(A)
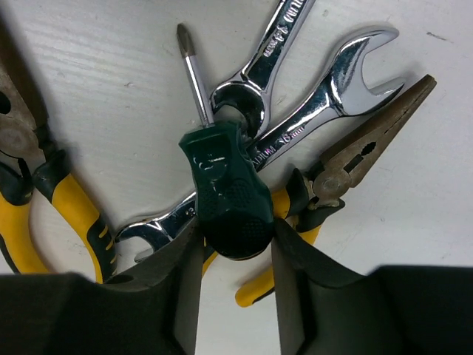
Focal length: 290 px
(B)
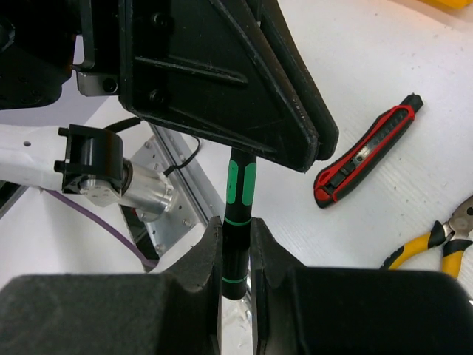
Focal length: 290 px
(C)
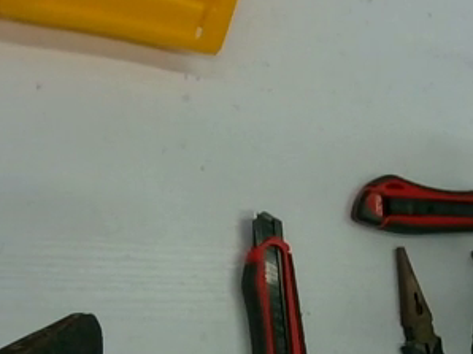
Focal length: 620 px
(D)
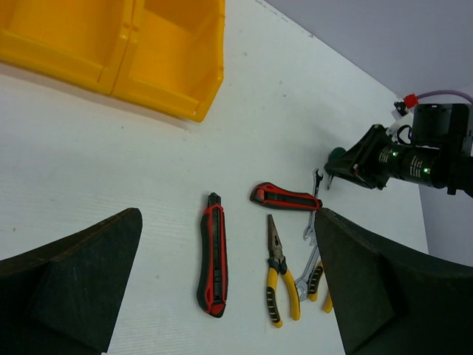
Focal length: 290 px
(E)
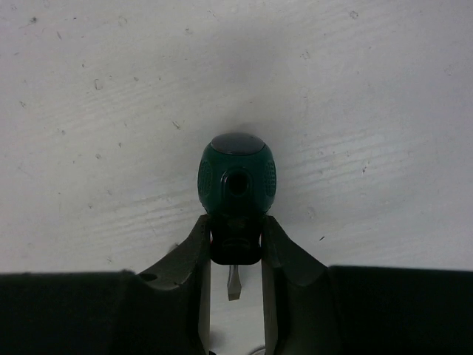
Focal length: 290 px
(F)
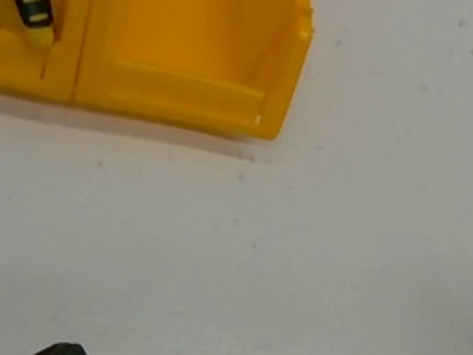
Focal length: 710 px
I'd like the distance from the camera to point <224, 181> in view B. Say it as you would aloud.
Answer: forty-two centimetres
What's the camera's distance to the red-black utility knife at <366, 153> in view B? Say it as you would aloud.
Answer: thirty-two centimetres
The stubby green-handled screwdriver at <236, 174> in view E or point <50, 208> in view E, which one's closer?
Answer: the stubby green-handled screwdriver at <236, 174> in view E
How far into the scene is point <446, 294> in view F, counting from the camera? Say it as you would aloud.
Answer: forty-seven centimetres
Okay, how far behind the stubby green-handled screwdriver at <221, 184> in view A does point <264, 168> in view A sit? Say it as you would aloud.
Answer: three centimetres
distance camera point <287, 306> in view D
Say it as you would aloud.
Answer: forty-four centimetres
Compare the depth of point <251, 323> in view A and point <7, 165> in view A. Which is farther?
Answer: point <251, 323> in view A
